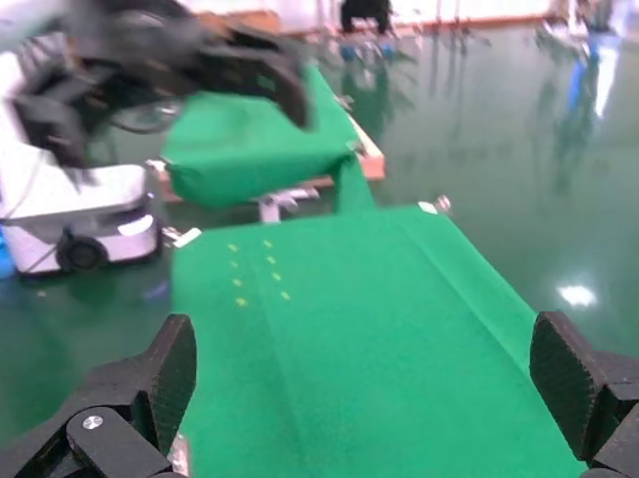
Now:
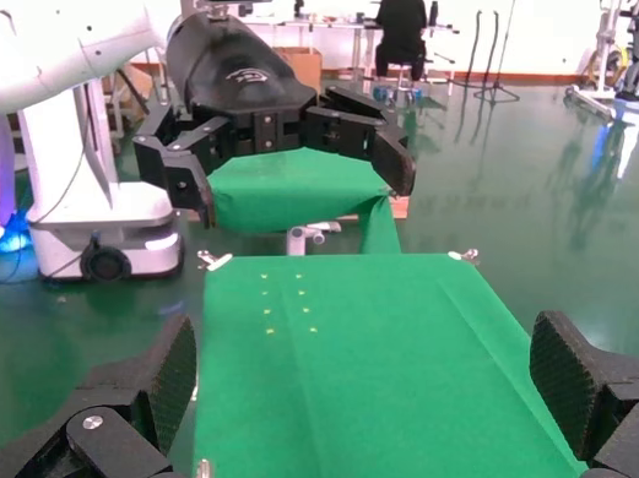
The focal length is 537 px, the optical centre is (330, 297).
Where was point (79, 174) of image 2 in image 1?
[41, 165]
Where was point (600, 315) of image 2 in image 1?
[585, 255]
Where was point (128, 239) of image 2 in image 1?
[101, 226]
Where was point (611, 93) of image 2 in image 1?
[583, 29]
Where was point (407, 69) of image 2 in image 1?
[373, 24]
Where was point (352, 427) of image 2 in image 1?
[329, 388]
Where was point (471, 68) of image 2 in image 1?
[439, 16]
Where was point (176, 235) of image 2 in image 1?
[150, 218]
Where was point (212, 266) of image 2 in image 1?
[179, 242]
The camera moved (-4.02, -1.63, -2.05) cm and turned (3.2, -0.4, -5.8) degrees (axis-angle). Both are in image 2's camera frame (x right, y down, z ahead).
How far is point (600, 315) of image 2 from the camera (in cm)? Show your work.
Match in image 1: (585, 255)
Lens distortion: small
With the camera's turn undone = (585, 255) rotated by (-3.2, 0.4, 5.8) degrees = (591, 311)
Shift in x = 591 - 600 = -9 px, too small to triangulate
Depth ≈ 191.9 cm
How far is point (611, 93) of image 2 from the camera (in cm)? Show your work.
Match in image 1: (583, 29)
Lens distortion: small
With the camera's turn undone = (583, 29) rotated by (-3.2, 0.4, 5.8) degrees = (605, 91)
Shift in x = 605 - 611 = -6 px, too small to triangulate
Depth ≈ 451.4 cm
